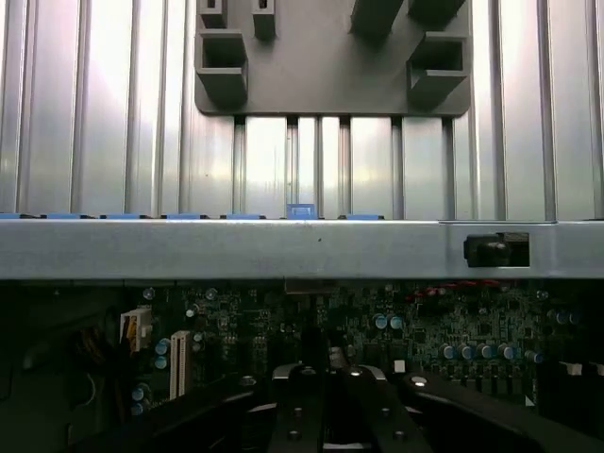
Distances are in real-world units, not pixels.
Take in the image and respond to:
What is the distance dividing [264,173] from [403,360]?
0.16 meters

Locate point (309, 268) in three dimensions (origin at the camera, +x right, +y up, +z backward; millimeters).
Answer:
(2, -10, -105)

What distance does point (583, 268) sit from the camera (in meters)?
0.11

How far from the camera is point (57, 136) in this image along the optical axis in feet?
0.91

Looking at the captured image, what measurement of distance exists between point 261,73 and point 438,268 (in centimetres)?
22.8

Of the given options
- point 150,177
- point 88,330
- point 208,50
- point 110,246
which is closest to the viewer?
point 110,246

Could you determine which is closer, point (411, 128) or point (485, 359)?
point (485, 359)

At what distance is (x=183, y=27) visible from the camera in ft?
0.95

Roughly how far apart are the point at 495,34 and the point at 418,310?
228mm

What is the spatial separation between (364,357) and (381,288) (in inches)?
1.87

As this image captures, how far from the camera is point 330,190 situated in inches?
10.96

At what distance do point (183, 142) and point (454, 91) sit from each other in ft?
0.69

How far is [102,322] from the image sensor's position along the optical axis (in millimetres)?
223

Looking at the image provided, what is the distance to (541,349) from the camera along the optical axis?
0.835 feet

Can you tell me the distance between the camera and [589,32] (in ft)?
0.97

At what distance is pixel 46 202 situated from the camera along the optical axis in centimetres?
27.2

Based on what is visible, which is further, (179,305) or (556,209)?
(556,209)

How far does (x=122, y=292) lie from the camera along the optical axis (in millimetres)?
246

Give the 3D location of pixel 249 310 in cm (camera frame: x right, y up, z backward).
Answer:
(-3.5, -5.4, -25.2)

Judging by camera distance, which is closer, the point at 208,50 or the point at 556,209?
the point at 208,50

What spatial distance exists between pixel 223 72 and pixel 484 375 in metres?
0.27

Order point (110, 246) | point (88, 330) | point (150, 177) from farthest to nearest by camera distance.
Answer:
1. point (150, 177)
2. point (88, 330)
3. point (110, 246)

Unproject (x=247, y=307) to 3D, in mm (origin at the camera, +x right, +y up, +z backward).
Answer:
(-36, -51, -252)
